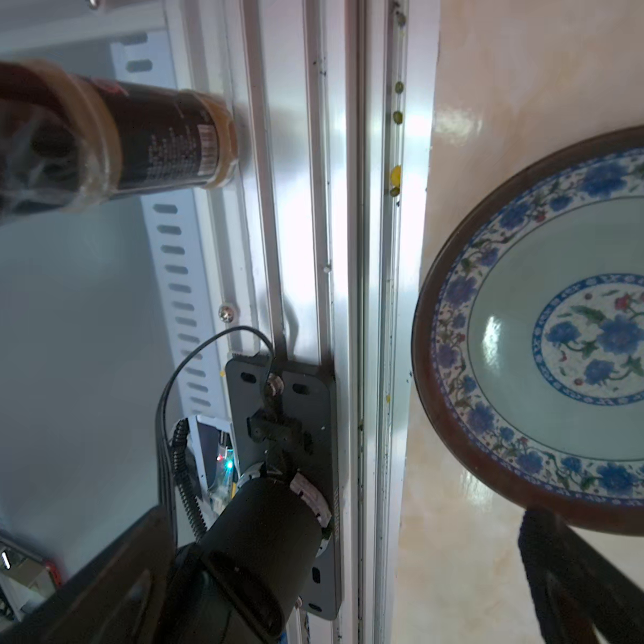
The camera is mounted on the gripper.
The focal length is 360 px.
Would a small leftward step of the gripper, as seen by the wrist camera, shrink its side-to-side gap to the dark jar?
Yes
If the dark jar is the target, is a leftward correction in the camera view the wrong move?
No
